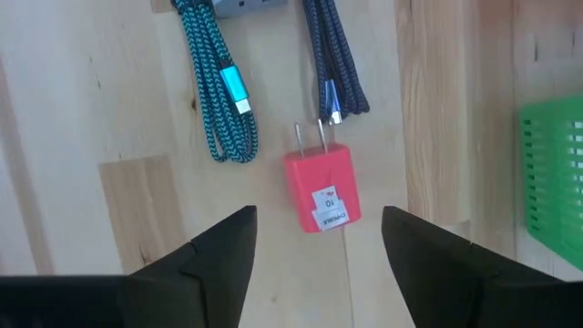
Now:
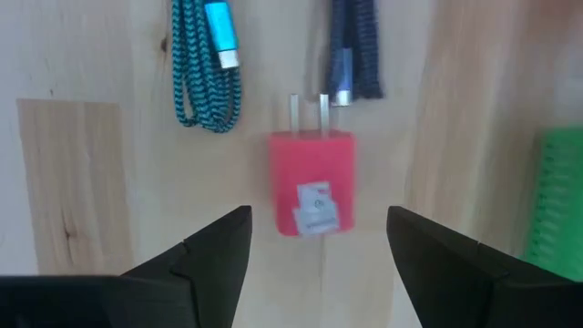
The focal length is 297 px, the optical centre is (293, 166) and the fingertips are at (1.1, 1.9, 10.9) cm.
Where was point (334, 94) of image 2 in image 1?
[329, 116]
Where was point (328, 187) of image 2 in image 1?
[334, 189]
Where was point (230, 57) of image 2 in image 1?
[244, 104]
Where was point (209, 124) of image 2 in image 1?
[237, 157]
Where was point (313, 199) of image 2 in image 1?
[324, 200]
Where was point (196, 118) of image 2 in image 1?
[226, 155]
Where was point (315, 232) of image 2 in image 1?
[331, 226]
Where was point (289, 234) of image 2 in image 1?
[312, 231]
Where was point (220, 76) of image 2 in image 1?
[239, 119]
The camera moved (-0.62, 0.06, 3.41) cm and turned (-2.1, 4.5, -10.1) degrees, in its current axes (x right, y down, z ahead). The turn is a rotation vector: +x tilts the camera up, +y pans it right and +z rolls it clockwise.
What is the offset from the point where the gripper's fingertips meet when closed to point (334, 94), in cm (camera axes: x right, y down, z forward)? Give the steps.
Match in image 1: (329, 116)
Lens distortion: small
With the camera's turn undone = (329, 116) rotated by (2.1, -4.5, 10.1) degrees = (315, 110)
Parallax in x = 315 - 334 = -19 px
Pixels from centre = 315 - 293 = 22 px
Depth = (focal length × move right - pixels from centre × move ahead) / parallax = (297 × (-0.62) - 22 × 3.41) / (-19) = (-184.14 - 75.02) / (-19) = -259.16 / (-19) = 13.6 cm
Right of the camera = (x - centre x) × depth / focal length = (334 - 293) × 13.6 / 297 = 1.9 cm
Down from the camera = (y - centre y) × depth / focal length = (94 - 166) × 13.6 / 297 = -3.3 cm
From the fingertips = (right, down, depth) - fingertips = (1.9, -3.3, 13.6) - (1.1, 1.9, 10.9) = (0.8, -5.2, 2.7) cm
Would the fingertips close on that exact spot? no
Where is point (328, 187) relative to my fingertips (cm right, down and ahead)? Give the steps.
Match in image 1: (334, 189)
Lens distortion: small
With the camera's turn undone = (334, 189) rotated by (2.1, -4.5, 10.1) degrees = (307, 183)
Parallax in x = 307 - 328 = -21 px
Pixels from centre = 307 - 293 = 14 px
Depth = (focal length × move right - pixels from centre × move ahead) / parallax = (297 × (-0.62) - 14 × 3.41) / (-21) = (-184.14 - 47.74) / (-21) = -231.88 / (-21) = 11.0 cm
Right of the camera = (x - centre x) × depth / focal length = (328 - 293) × 11.0 / 297 = 1.3 cm
Down from the camera = (y - centre y) × depth / focal length = (187 - 166) × 11.0 / 297 = 0.8 cm
From the fingertips = (right, down, depth) - fingertips = (1.3, 0.8, 11.0) - (1.1, 1.9, 10.9) = (0.2, -1.1, 0.1) cm
Would the fingertips close on that exact spot? yes
